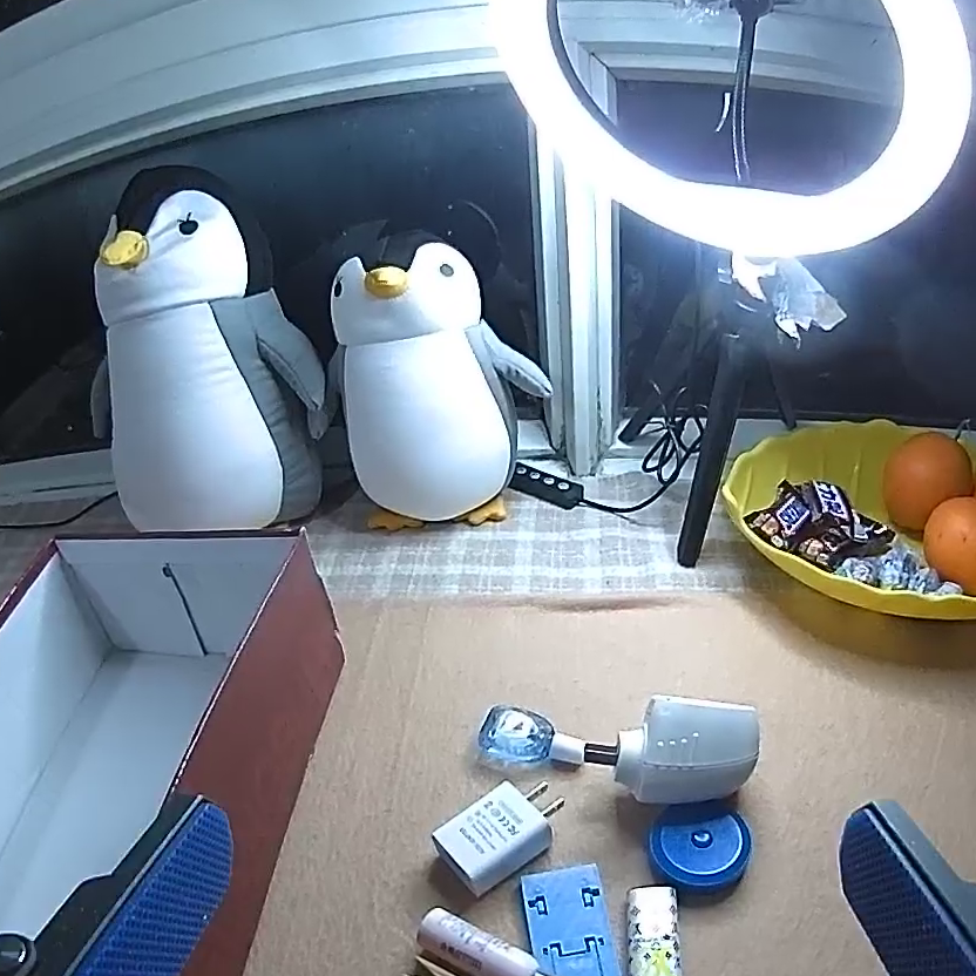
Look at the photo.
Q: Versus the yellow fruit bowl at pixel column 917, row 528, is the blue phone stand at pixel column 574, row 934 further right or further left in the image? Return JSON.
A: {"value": "left"}
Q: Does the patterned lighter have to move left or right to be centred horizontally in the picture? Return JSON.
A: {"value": "left"}
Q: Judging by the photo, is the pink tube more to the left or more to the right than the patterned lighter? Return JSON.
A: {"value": "left"}
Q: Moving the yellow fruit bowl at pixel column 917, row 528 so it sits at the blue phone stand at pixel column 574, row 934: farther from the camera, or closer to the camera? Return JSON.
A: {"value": "closer"}
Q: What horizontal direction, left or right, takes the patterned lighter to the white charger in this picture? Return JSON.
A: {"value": "left"}
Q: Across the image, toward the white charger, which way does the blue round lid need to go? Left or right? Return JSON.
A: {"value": "left"}
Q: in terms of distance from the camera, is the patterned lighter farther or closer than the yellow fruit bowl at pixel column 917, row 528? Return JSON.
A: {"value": "closer"}
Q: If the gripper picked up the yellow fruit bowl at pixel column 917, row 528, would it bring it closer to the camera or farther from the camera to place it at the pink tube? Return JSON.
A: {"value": "closer"}
